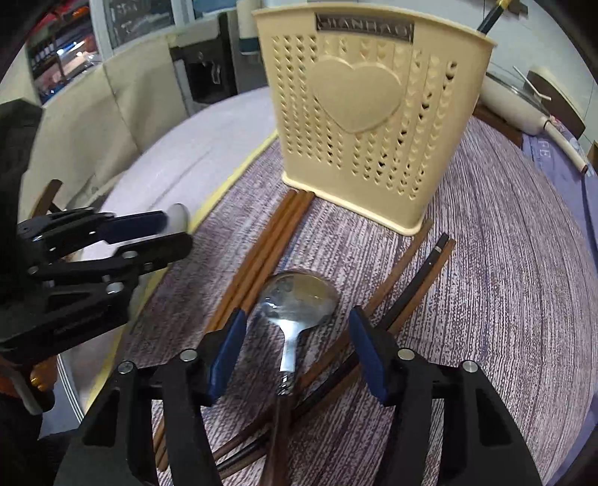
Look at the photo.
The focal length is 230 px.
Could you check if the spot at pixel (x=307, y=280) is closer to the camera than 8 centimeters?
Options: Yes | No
No
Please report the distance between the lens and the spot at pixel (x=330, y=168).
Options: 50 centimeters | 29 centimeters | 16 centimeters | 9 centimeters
16 centimeters
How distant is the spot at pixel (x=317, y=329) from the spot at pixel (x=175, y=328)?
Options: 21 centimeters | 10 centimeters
10 centimeters
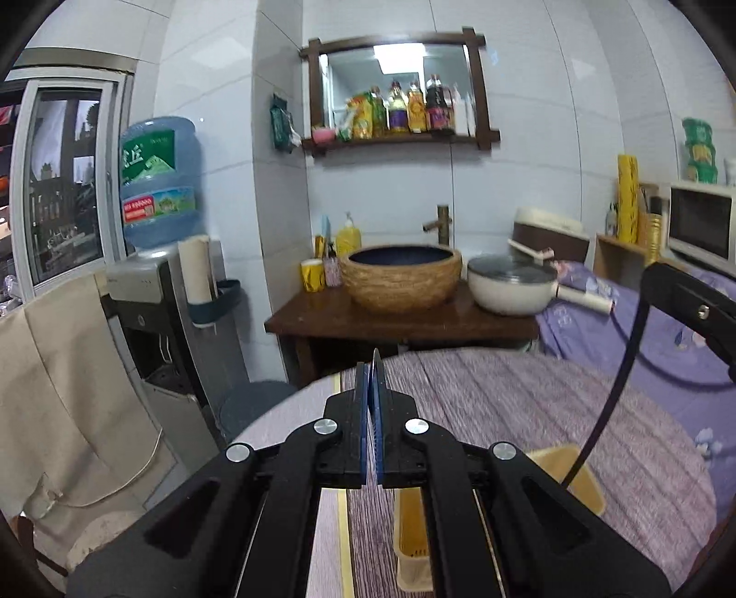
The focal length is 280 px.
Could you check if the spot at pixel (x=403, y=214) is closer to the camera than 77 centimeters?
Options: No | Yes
No
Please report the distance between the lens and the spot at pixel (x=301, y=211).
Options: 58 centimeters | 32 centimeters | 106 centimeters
106 centimeters
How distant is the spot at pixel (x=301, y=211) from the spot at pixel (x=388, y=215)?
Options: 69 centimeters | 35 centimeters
35 centimeters
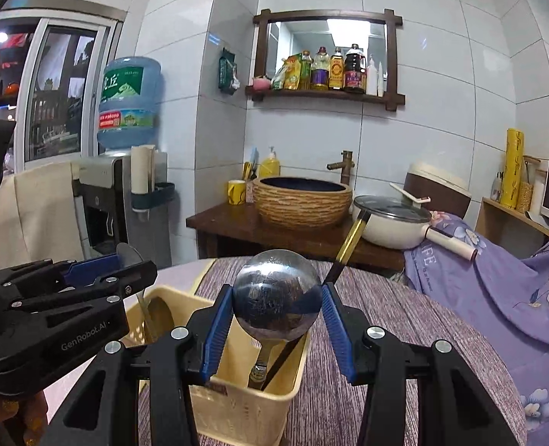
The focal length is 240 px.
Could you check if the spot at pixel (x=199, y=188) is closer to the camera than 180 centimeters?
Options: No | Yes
Yes
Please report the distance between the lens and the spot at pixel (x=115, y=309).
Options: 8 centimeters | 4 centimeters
8 centimeters
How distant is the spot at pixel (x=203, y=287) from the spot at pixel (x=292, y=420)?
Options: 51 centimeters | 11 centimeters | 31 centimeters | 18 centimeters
31 centimeters
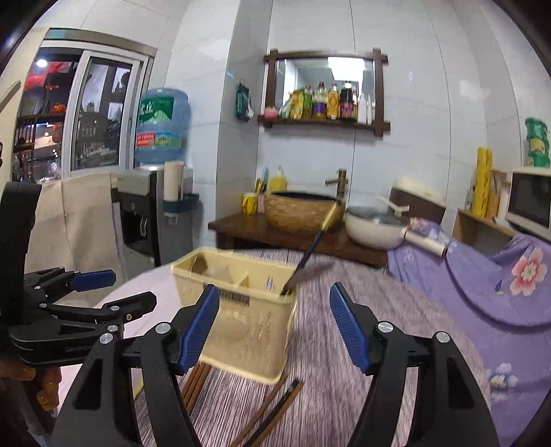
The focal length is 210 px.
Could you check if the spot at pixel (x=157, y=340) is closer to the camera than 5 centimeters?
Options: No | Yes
No
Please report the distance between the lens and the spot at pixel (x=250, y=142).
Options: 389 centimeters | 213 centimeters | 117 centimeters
117 centimeters
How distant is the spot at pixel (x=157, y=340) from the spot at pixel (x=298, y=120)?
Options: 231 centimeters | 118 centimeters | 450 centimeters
118 centimeters
